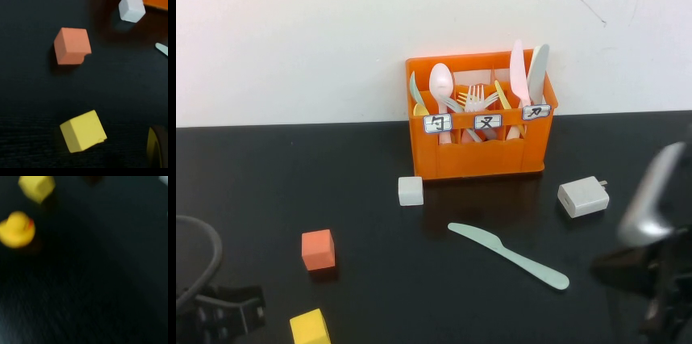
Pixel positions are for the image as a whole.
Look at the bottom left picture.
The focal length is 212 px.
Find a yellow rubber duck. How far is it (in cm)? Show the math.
Location: (15, 230)
Endpoints: (2, 243), (31, 219)
Size in pixels = √((31 - 2)² + (243 - 219)²) = 38 px
Actual size ≈ 5.7 cm
Distance = focal length × actual size / size in pixels = 212 × 5.7 / 38 = 31.8 cm
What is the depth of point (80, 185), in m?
0.365
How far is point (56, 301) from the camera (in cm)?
28.3
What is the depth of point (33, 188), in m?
0.344
